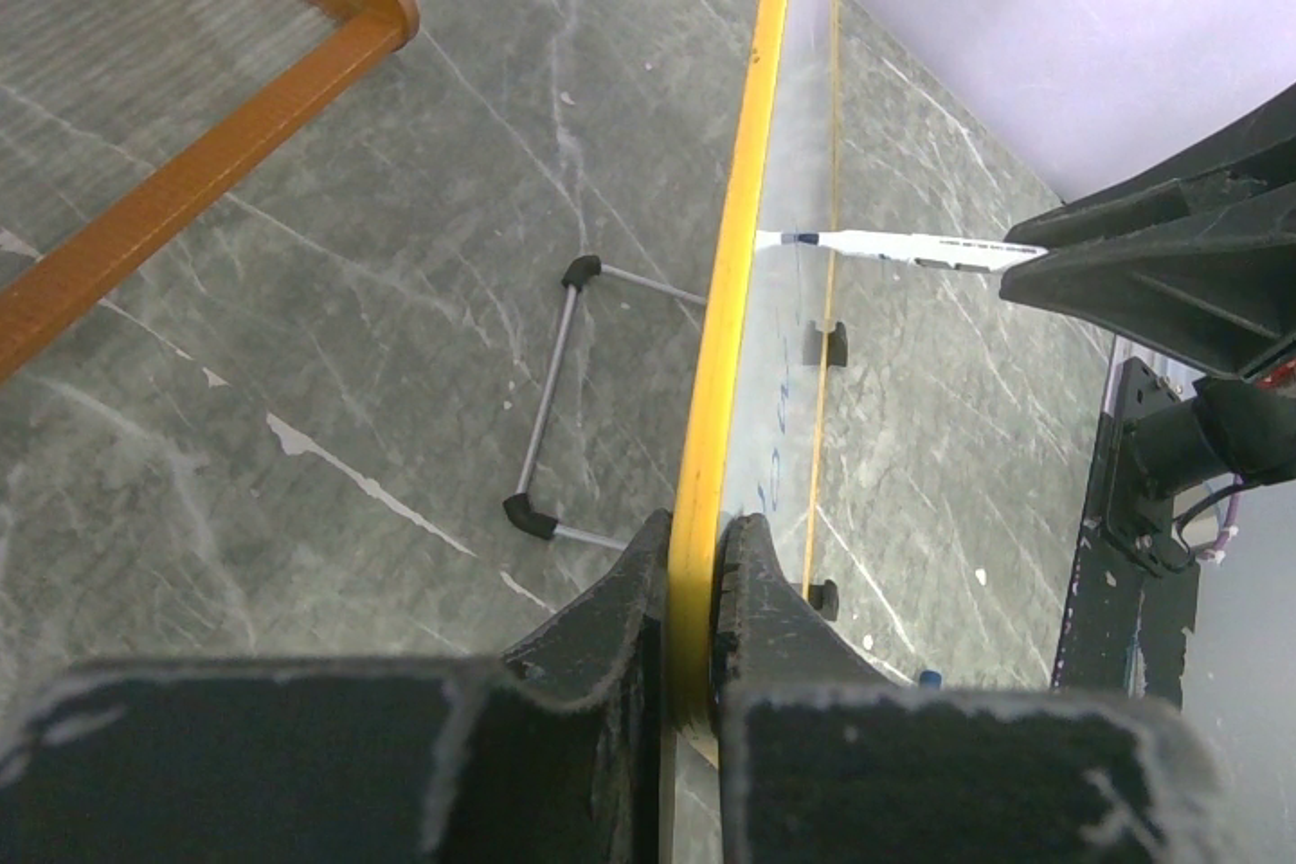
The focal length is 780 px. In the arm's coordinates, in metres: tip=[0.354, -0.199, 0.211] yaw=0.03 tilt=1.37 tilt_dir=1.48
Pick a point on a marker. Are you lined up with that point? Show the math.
Marker: at (951, 252)
Where the gripper would land if lowered straight down: (707, 528)
Offset right in the image: about 0.086 m
Offset up in the image: about 0.107 m
Image right, in the arm's axes = (cos(yaw), sin(yaw)) = (cos(0.03), sin(0.03)) = (1.000, 0.030)
Image up, in the arm's axes = (-sin(yaw), cos(yaw)) = (-0.030, 1.000)
Move = offset right * image right + offset up * image up = 0.086 * (1.000, 0.030) + 0.107 * (-0.030, 1.000) = (0.083, 0.110) m
Target = tip + move = (0.354, -0.199) + (0.083, 0.110) = (0.437, -0.089) m
Length of the move = sqrt(0.083^2 + 0.110^2) = 0.138 m
Lined up (within 0.02 m)? 0.138 >= 0.02, so no
